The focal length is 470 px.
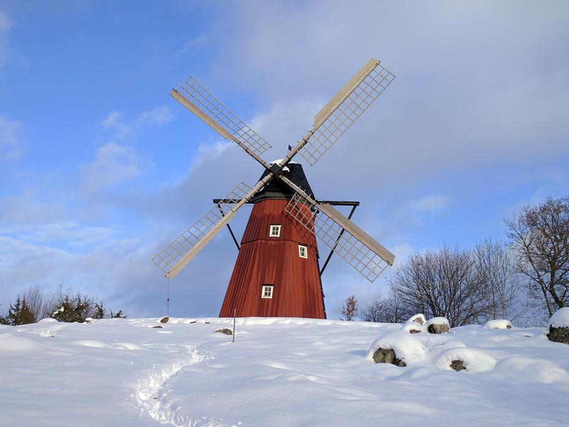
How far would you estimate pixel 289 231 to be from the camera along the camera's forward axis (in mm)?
19665

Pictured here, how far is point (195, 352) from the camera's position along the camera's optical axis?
1173cm

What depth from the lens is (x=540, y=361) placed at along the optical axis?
912cm

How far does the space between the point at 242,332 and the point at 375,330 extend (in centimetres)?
429

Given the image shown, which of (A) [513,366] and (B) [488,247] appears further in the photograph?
(B) [488,247]

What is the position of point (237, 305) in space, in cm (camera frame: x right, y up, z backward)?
(-192, -371, -1910)

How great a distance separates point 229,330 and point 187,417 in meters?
8.84

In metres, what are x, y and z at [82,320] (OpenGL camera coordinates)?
(-10.71, -5.66, -24.87)

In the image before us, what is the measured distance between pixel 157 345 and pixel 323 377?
5.77 metres

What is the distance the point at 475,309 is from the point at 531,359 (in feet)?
66.4

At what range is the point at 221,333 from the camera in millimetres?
14875

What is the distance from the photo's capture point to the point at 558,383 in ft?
27.4

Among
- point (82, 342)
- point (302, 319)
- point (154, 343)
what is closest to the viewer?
point (82, 342)

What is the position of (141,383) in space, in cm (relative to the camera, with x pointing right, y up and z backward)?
(-246, -292, -810)

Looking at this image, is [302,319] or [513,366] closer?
[513,366]

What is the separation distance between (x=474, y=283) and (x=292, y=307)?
1415 cm

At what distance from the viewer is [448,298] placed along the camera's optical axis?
92.9 feet

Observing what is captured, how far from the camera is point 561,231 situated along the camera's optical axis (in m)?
23.4

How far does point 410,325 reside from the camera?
13.4 meters

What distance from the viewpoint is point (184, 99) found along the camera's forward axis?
71.4 feet

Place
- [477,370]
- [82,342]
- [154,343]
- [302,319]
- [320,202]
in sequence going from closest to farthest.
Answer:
[477,370] < [82,342] < [154,343] < [302,319] < [320,202]

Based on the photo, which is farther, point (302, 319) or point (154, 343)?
point (302, 319)

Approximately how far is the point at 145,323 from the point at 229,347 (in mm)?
7782
